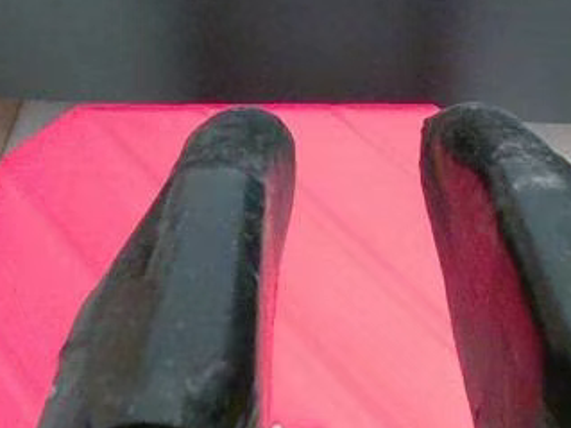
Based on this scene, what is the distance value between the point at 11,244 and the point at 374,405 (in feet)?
0.61

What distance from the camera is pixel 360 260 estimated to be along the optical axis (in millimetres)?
333

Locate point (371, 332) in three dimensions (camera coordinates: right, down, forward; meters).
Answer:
(0.037, 0.050, 0.317)

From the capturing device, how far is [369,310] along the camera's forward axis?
32.1cm

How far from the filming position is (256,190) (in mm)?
72

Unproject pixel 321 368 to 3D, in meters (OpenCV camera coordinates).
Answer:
(0.015, 0.064, 0.312)

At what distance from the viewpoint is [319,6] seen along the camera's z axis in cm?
51.4

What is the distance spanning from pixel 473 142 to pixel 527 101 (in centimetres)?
54.8

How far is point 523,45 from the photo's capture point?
0.53 metres

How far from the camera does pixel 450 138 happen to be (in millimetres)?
86

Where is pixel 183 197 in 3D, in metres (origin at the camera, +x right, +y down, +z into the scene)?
(-0.010, -0.002, 0.070)

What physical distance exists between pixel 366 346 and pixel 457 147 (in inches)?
9.46

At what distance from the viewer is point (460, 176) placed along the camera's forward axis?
0.08 m

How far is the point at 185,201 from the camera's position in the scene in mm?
69

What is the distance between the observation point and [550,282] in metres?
0.06

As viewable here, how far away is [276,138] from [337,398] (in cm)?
23.8

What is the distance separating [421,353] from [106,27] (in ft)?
1.25
